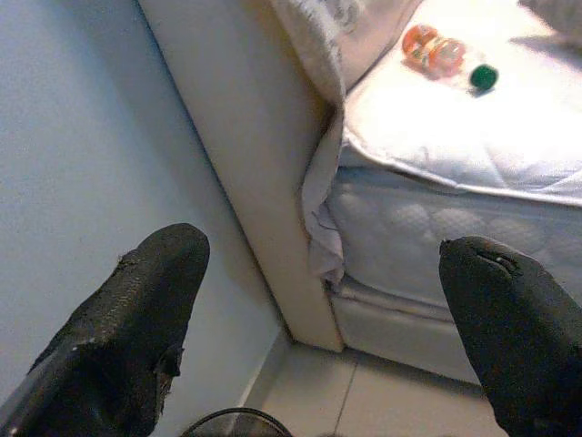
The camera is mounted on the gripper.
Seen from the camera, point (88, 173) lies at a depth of 42 centimetres.
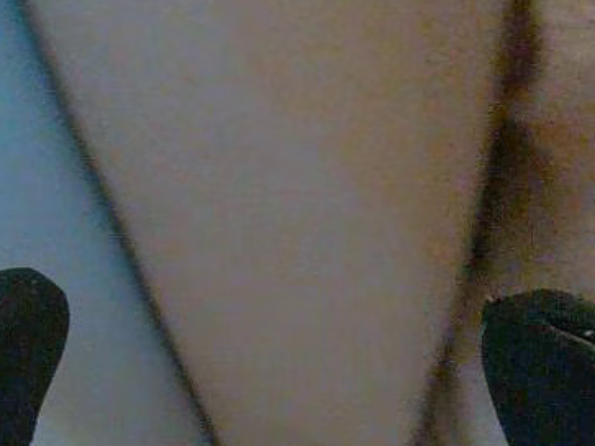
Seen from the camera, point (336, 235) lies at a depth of 23 centimetres.
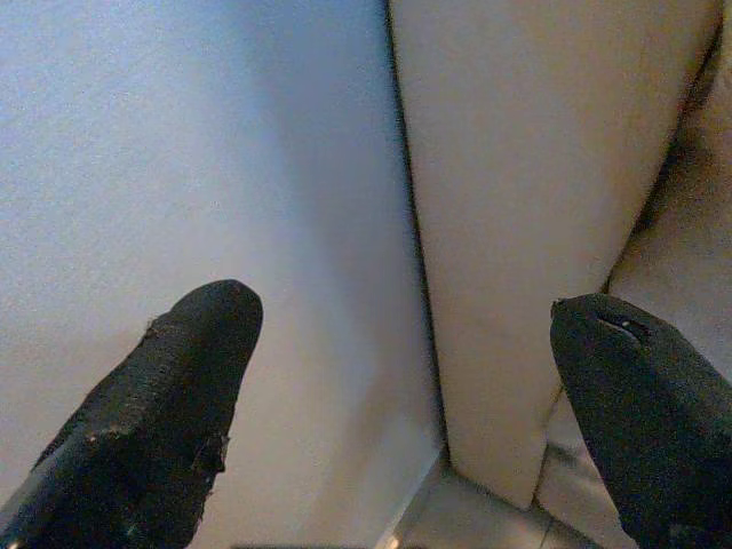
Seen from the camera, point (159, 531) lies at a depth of 6 centimetres.
